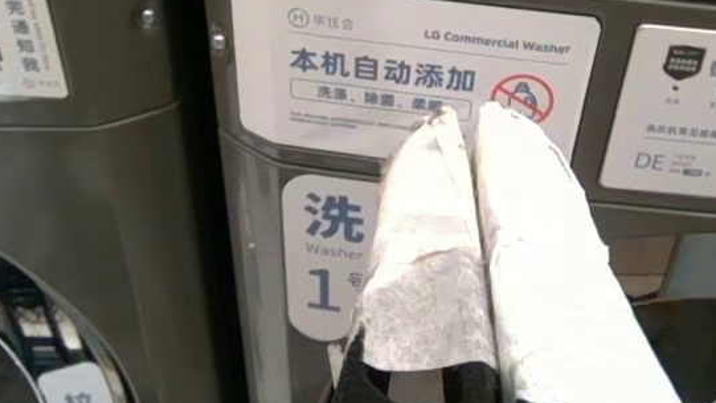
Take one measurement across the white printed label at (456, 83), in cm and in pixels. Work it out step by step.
Physical size ≈ 18.7 cm
Edges: (236, 53), (582, 101)
Apparent size = √((582 - 236)² + (101 - 53)²) = 349 px
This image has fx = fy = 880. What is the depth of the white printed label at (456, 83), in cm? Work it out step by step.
Depth = focal length · physical size / apparent size = 880 · 18.7 / 349 = 47.2 cm
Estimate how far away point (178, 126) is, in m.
0.562
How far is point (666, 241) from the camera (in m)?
0.523
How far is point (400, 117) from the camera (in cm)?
47.7
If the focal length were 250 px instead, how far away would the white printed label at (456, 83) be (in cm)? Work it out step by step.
Depth = focal length · physical size / apparent size = 250 · 18.7 / 349 = 13.4 cm
